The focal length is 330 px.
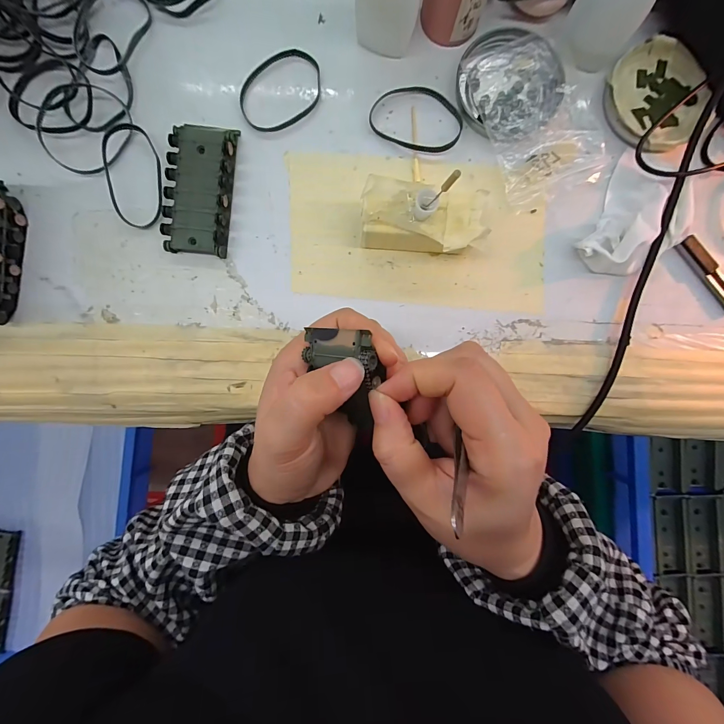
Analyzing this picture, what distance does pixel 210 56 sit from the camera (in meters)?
0.251

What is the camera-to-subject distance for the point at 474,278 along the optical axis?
25.4 cm

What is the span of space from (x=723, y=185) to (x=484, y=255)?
0.642 feet

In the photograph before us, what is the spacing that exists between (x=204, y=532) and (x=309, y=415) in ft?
0.427

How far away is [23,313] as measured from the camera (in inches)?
9.88

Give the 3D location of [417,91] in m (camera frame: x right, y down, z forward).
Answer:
(0.042, -0.208, 0.255)

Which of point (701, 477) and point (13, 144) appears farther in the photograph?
point (701, 477)

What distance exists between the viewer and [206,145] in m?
0.240

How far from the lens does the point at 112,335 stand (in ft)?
0.817

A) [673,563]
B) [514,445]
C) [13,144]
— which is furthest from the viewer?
[673,563]

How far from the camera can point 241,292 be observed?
0.829ft

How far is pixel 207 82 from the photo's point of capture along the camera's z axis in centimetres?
25.1

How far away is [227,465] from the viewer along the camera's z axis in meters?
0.186

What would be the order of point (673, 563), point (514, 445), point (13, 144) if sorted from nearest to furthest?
point (514, 445)
point (13, 144)
point (673, 563)

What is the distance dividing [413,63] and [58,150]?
0.900 feet

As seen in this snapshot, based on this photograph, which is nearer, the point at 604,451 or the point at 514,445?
the point at 514,445

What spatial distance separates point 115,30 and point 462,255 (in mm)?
310

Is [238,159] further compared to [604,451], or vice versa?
[604,451]

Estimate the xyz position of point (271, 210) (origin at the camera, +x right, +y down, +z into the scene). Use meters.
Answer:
(-0.069, -0.116, 0.254)

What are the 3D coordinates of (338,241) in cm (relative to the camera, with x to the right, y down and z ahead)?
(-1.8, -9.2, 25.4)

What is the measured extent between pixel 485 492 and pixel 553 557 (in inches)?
3.70

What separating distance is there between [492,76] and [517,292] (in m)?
0.165

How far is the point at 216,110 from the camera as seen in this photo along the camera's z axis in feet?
0.825
